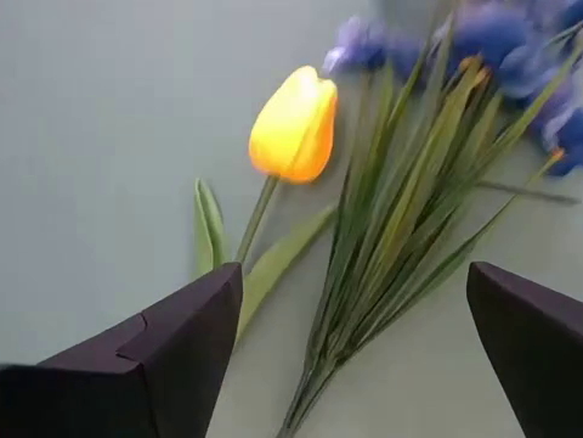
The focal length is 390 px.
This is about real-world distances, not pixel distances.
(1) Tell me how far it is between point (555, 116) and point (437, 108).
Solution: 4.3 cm
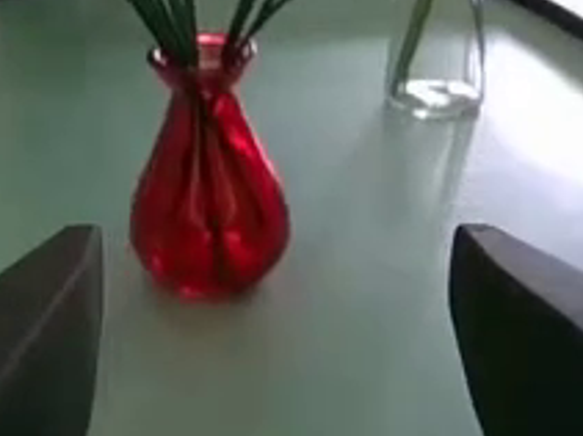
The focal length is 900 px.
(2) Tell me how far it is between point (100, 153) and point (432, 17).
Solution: 28.7 cm
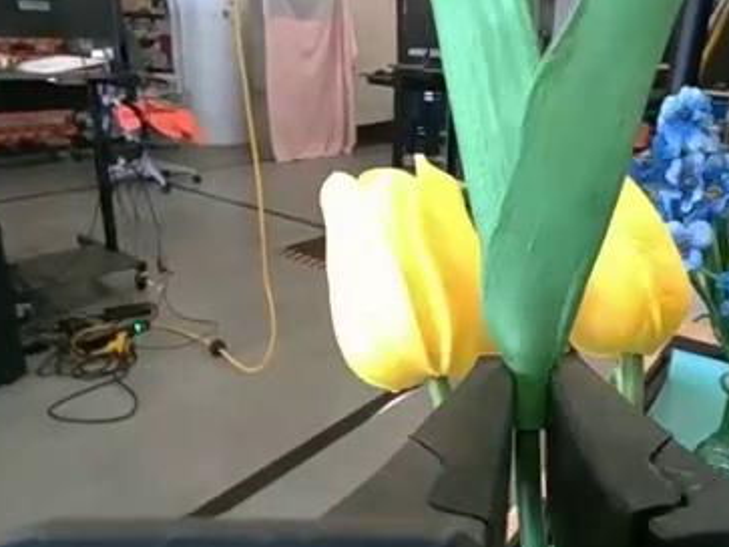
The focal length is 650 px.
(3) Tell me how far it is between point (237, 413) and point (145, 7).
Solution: 410.9 cm
